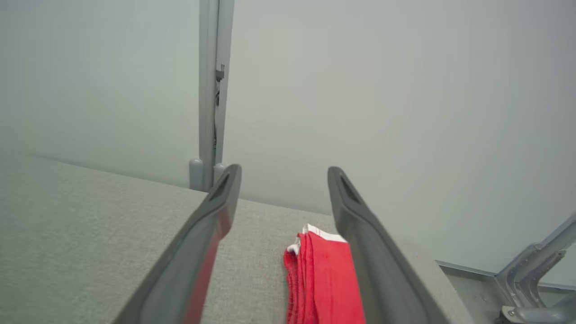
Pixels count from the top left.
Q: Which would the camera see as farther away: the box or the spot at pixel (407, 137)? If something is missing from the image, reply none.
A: none
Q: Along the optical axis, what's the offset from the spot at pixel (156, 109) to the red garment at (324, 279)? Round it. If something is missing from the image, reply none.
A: About -13 inches.
